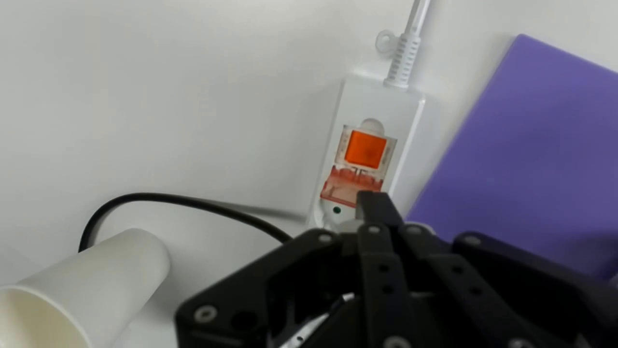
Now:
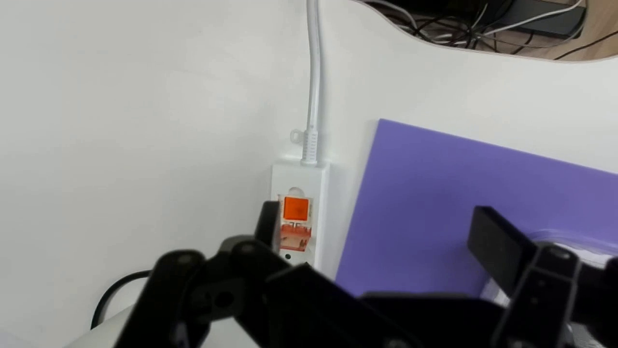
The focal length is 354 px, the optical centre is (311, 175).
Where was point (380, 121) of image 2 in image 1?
[519, 37]
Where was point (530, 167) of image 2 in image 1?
out of view
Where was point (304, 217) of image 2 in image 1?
[374, 164]
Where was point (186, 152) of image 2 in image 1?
[218, 43]
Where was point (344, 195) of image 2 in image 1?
[432, 142]
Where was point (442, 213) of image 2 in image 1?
[567, 189]
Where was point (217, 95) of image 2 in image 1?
out of view
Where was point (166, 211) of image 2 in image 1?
[182, 123]
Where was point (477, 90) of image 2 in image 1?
out of view
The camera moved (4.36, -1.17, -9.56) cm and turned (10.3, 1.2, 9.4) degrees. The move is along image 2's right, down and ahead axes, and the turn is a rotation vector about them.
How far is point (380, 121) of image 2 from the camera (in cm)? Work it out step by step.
Same point in image 1: (519, 37)
Lens distortion: small
Corrected for the turn = (519, 37) rotated by (-10.3, -1.2, -9.4) degrees = (479, 78)
Disparity in x = 479 − 380 = 99 px
Pixels from centre = 479 − 311 = 168 px
Depth = (focal length × move right − pixels from centre × move ahead) / disparity = (354 × 4.36 − 168 × (-9.56)) / 99 = (1543.44 − (-1606.08)) / 99 = 3149.52 / 99 = 31.8 cm
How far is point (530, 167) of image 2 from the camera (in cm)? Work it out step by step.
Same point in image 1: out of view, so can't triangulate
Depth ≈ 30.5 cm
